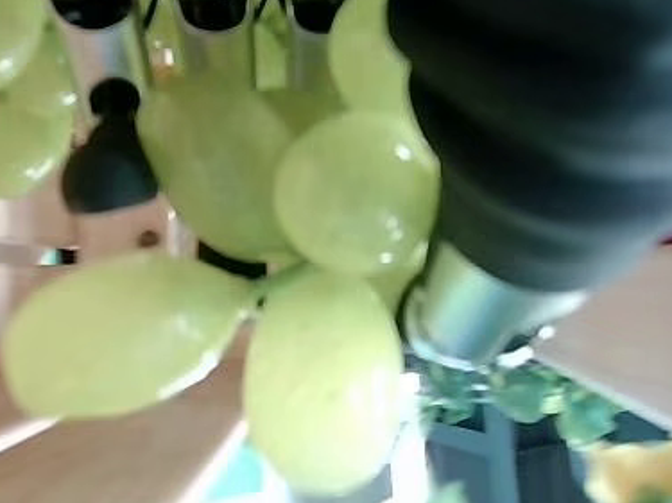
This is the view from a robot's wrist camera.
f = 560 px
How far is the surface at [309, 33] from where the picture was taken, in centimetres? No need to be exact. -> 12 centimetres
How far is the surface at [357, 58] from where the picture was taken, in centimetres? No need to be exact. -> 12 centimetres
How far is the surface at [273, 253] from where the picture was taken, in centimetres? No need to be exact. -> 11 centimetres
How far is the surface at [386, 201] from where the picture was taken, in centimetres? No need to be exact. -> 10 centimetres
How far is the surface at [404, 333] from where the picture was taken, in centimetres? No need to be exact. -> 12 centimetres
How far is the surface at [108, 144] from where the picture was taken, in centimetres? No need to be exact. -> 12 centimetres
